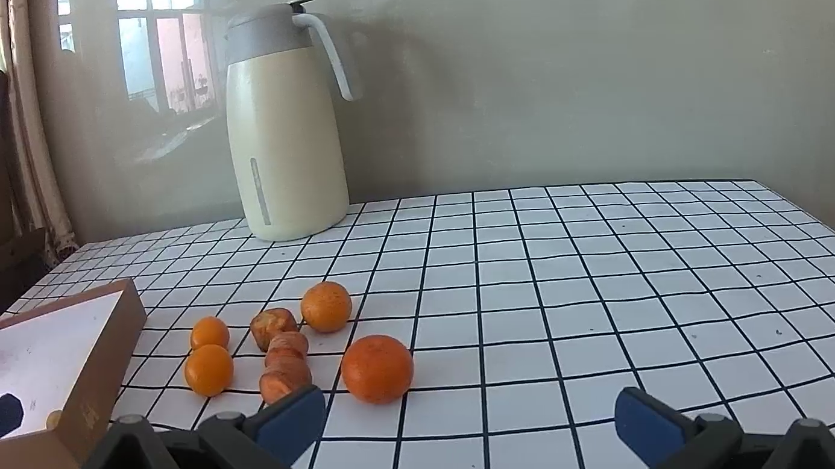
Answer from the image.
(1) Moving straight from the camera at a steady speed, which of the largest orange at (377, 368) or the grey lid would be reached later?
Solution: the grey lid
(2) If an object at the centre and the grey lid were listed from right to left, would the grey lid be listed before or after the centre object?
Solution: after
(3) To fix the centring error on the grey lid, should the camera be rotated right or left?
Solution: left
